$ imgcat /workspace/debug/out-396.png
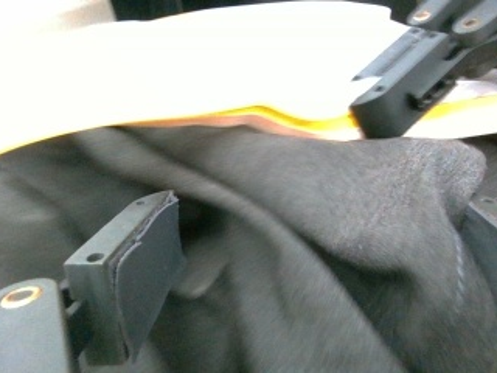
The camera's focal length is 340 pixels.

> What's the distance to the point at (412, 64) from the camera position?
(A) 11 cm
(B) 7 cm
(A)
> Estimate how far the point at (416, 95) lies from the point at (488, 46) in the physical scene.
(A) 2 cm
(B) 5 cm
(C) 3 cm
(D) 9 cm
(C)
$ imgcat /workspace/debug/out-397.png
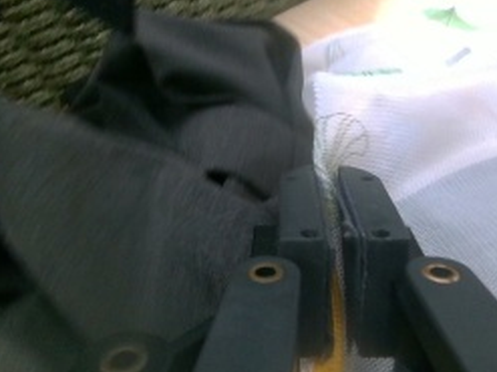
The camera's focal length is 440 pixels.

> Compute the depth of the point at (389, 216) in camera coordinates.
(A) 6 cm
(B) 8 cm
(B)
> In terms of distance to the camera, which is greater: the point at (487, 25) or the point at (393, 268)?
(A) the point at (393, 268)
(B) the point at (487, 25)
(B)
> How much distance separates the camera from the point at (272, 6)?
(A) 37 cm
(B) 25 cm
(A)
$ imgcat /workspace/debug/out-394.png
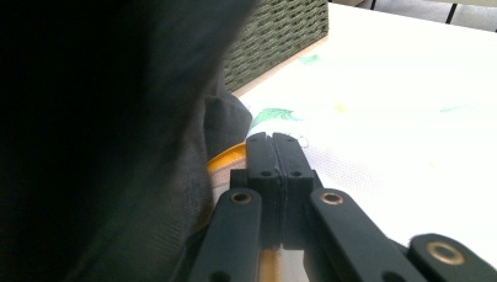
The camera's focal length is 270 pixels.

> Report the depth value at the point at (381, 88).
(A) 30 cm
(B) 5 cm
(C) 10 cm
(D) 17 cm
(A)
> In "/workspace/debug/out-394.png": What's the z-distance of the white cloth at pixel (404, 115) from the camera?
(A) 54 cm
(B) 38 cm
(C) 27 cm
(C)
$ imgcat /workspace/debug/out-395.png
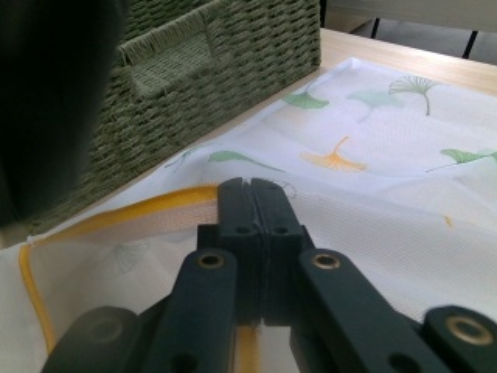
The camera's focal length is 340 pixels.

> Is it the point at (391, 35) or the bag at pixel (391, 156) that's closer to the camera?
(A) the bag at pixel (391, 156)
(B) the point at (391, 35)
(A)
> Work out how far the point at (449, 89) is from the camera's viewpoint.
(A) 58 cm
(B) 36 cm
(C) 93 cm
(B)
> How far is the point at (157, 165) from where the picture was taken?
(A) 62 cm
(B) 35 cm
(B)
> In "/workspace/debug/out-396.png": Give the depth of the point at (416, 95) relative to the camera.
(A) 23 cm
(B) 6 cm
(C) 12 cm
(C)
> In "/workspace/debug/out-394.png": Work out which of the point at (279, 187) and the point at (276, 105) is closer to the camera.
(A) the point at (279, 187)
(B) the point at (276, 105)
(A)
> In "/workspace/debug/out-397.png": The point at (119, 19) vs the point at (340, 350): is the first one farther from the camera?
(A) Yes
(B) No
(A)
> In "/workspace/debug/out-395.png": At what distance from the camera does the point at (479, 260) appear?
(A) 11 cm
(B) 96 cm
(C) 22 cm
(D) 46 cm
(C)
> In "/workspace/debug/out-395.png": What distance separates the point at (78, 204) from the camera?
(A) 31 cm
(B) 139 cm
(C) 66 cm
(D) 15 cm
(A)
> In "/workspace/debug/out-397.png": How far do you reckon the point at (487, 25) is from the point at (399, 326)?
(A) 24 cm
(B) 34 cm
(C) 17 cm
(B)
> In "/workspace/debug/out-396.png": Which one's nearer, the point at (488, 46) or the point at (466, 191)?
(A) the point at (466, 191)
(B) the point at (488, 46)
(A)
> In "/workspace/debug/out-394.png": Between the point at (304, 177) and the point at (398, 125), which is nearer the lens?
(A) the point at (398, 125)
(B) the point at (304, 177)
(B)
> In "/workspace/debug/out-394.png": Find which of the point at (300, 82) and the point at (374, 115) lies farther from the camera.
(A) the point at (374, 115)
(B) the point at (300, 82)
(B)
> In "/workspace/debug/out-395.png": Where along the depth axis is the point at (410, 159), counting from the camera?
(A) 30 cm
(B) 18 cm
(A)
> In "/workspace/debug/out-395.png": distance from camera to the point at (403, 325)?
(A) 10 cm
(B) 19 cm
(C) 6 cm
(C)
